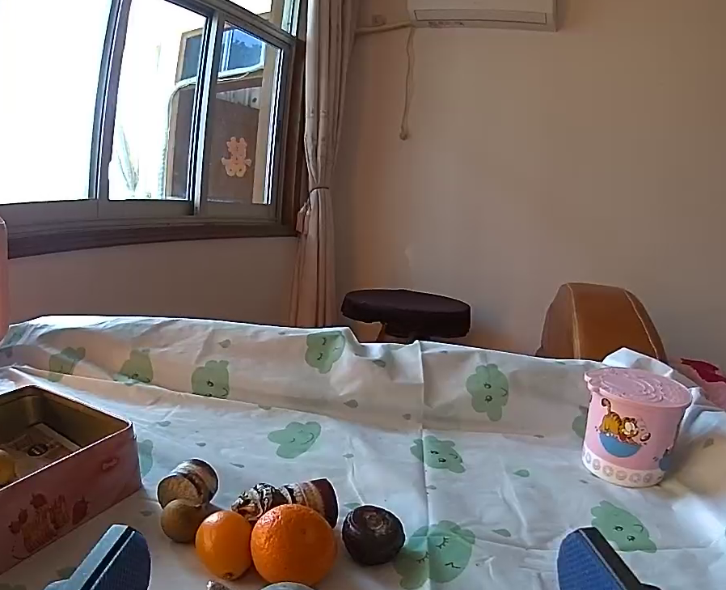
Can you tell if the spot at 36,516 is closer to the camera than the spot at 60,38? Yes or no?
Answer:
Yes.
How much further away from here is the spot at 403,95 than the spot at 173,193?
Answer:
70 centimetres.
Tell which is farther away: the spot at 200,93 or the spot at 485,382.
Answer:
The spot at 200,93.
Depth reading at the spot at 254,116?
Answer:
234 centimetres.
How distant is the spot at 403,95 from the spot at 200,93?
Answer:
117 centimetres.
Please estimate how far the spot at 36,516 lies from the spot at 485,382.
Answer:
42 centimetres.
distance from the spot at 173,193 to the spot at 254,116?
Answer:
68 centimetres.
